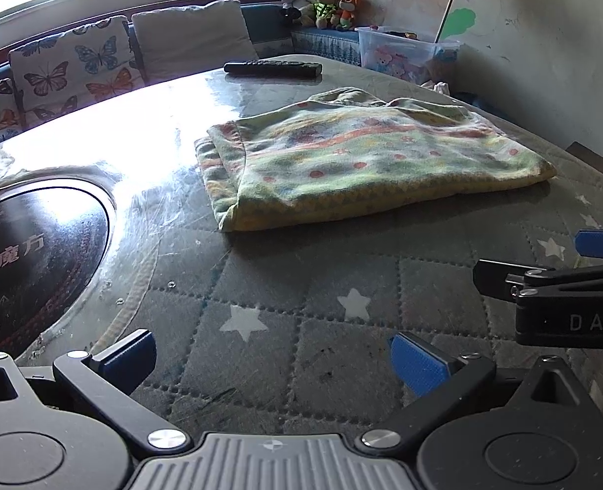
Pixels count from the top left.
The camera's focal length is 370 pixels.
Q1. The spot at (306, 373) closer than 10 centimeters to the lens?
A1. No

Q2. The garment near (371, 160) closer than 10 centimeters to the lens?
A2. No

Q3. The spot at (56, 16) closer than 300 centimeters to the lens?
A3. Yes

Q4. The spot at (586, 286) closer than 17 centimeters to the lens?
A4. Yes

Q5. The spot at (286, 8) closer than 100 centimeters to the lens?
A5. No

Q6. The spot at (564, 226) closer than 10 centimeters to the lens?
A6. No

